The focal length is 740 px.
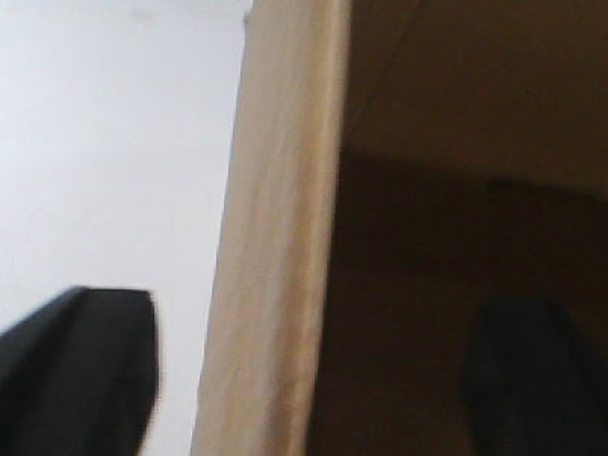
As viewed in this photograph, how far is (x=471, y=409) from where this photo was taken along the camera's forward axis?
4.51 inches

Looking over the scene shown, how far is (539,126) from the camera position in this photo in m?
0.397

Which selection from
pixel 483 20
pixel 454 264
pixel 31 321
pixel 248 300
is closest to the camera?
pixel 31 321

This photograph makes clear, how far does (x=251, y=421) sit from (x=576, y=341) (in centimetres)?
6.3

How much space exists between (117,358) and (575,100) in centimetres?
33.1

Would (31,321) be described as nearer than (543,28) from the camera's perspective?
Yes

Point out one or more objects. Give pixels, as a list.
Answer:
- table (18, 82)

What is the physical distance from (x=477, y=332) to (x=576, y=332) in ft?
0.046

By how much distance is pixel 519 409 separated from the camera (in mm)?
91

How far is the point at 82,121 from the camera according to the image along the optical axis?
0.433 meters

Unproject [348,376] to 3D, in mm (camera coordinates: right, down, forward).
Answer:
(22, 73, 376)

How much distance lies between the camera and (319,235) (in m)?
0.120

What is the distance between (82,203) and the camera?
410mm

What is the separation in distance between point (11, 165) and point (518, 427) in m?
0.378

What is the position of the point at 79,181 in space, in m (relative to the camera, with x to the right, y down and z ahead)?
(-0.125, -0.026, 0.416)

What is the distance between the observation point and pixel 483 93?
37.8 centimetres

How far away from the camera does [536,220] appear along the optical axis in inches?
17.71

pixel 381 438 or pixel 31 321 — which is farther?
pixel 381 438
